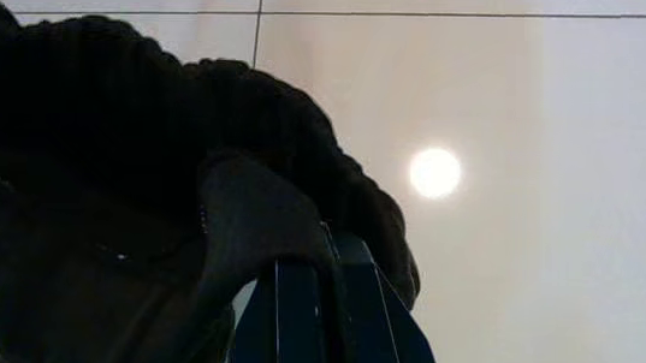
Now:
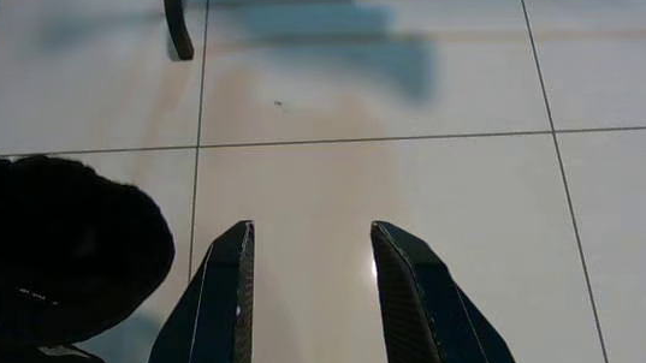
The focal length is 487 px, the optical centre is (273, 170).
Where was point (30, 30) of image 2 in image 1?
out of view
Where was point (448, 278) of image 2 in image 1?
on the gripper
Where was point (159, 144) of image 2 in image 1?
[217, 8]
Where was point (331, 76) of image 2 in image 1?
out of view
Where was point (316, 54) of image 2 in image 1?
out of view
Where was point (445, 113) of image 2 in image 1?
out of view
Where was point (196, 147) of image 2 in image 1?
[257, 13]
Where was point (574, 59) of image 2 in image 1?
out of view
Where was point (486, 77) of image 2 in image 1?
out of view
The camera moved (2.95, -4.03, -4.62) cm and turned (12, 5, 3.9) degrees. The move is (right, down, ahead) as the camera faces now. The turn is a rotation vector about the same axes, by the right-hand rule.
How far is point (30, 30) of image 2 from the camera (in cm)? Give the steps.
Same point in image 1: out of view, so can't triangulate
Depth ≈ 97.5 cm
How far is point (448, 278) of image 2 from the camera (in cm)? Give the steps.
Same point in image 1: it moves with the camera, so can't triangulate
Depth ≈ 8.4 cm
